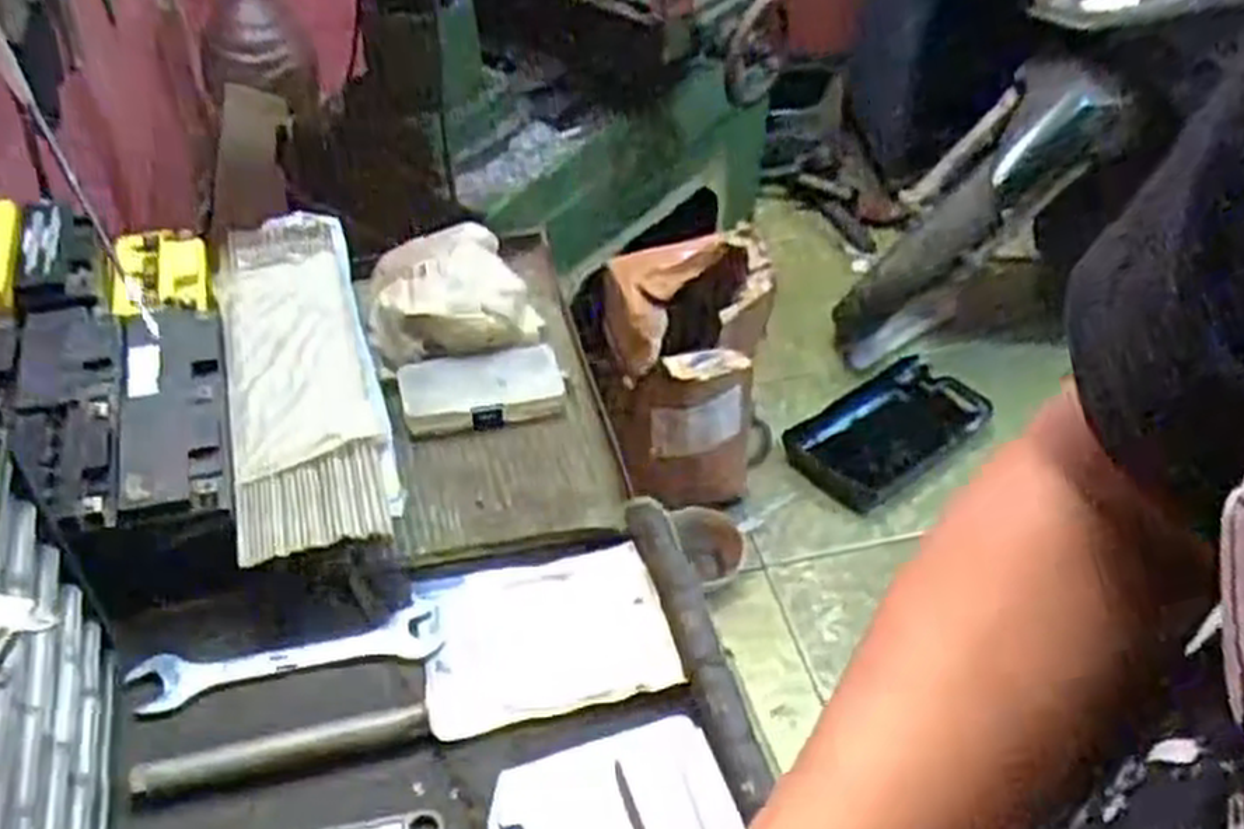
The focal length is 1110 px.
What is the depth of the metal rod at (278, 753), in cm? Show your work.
Edge pixels: (126, 787), (428, 718)
Physical span across the line of sight ~ 19.0 cm
Span in pixels = sqrt((428 - 126)**2 + (787 - 718)**2) = 310 px
Distance = focal length * physical span / span in pixels = 1110 * 19.0 / 310 = 68.0 cm
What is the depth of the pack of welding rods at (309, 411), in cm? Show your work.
Edge pixels: (269, 219), (323, 548)
Physical span across the line of sight ~ 25.5 cm
Span in pixels = sqrt((323 - 269)**2 + (548 - 219)**2) = 333 px
Distance = focal length * physical span / span in pixels = 1110 * 25.5 / 333 = 85.0 cm
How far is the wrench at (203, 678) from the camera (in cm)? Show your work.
Edge pixels: (127, 684), (440, 621)
Physical span across the line of sight ~ 21.3 cm
Span in pixels = sqrt((440 - 127)**2 + (684 - 621)**2) = 319 px
Distance = focal length * physical span / span in pixels = 1110 * 21.3 / 319 = 74.1 cm
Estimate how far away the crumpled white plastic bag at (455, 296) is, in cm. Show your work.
Edge pixels: (367, 320), (528, 287)
Physical span across the line of sight ~ 14.1 cm
Span in pixels = sqrt((528 - 367)**2 + (320 - 287)**2) = 164 px
Distance = focal length * physical span / span in pixels = 1110 * 14.1 / 164 = 95.4 cm
